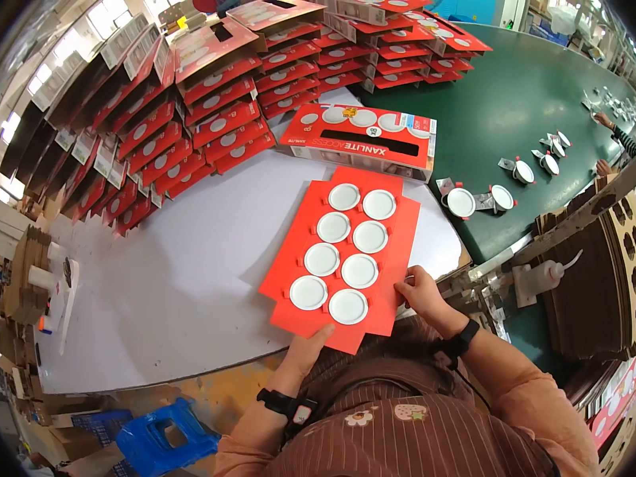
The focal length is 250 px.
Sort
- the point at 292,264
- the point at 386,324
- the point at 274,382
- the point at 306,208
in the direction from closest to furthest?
the point at 274,382 < the point at 386,324 < the point at 292,264 < the point at 306,208

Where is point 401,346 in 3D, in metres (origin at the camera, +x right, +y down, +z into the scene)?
(0.178, 0.231, 0.466)

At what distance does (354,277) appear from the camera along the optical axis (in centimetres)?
47.0

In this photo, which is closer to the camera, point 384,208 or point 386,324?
point 386,324

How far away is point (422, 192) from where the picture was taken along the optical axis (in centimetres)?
54.7

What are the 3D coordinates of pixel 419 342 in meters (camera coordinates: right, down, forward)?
(0.218, 0.222, 0.460)

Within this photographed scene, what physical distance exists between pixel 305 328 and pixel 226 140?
19.32 inches

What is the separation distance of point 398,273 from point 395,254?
0.132 ft

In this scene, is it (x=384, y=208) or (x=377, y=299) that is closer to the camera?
(x=377, y=299)

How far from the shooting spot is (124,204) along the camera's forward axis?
0.49 metres

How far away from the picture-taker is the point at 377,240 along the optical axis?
0.49 m

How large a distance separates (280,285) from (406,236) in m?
0.28

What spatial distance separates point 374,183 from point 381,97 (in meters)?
0.40

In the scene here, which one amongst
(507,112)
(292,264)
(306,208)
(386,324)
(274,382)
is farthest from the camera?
(507,112)

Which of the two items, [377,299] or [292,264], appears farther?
[292,264]

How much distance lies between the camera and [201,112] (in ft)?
1.51

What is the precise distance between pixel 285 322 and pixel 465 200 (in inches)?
18.86

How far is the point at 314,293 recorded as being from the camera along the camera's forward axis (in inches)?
18.01

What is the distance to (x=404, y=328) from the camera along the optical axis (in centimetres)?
47.9

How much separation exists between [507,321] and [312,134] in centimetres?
66.9

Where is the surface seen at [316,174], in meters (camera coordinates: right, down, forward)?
(-0.005, -0.165, 0.619)

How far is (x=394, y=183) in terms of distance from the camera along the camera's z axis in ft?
1.78

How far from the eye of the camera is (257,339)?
0.49 m
